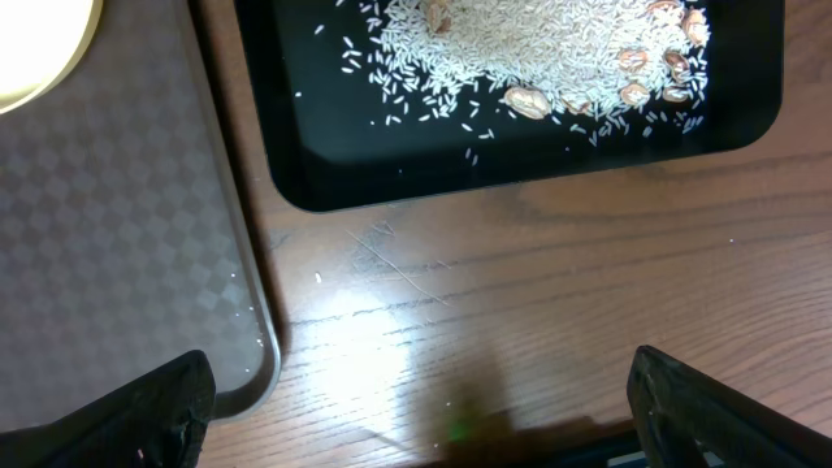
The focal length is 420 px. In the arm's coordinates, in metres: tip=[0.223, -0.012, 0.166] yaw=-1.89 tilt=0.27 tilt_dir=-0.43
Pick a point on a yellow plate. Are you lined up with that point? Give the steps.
Yellow plate: pixel (47, 26)
Going straight down, the gripper lands at: (405, 240)
Gap right in the image ≈ -0.202 m
Gap up in the image ≈ 0.125 m
Image right, in the arm's axes = (cos(yaw), sin(yaw)) = (cos(-1.89), sin(-1.89)) = (-0.314, -0.949)
Image up, in the arm's axes = (-sin(yaw), cos(yaw)) = (0.949, -0.314)
Move = gap right × image right + gap up × image up = -0.202 × (-0.314, -0.949) + 0.125 × (0.949, -0.314) = (0.182, 0.152) m
New position = tip + move = (0.223, -0.012) + (0.182, 0.152) = (0.405, 0.140) m
Distance to move = √(0.182² + 0.152²) = 0.237 m
Lined up (within 0.02 m)? 0.237 ≥ 0.02, so no
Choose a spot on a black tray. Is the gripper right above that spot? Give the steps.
Black tray: pixel (347, 163)
Going straight down, the gripper lands at: (405, 240)
Gap right in the image ≈ -0.035 m
Gap up in the image ≈ 0.049 m
Image right, in the arm's axes = (cos(yaw), sin(yaw)) = (cos(-1.89), sin(-1.89)) = (-0.314, -0.949)
Image up, in the arm's axes = (-sin(yaw), cos(yaw)) = (0.949, -0.314)
Move = gap right × image right + gap up × image up = -0.035 × (-0.314, -0.949) + 0.049 × (0.949, -0.314) = (0.057, 0.018) m
New position = tip + move = (0.223, -0.012) + (0.057, 0.018) = (0.280, 0.006) m
Distance to move = √(0.057² + 0.018²) = 0.060 m
Lined up (within 0.02 m)? 0.060 ≥ 0.02, so no
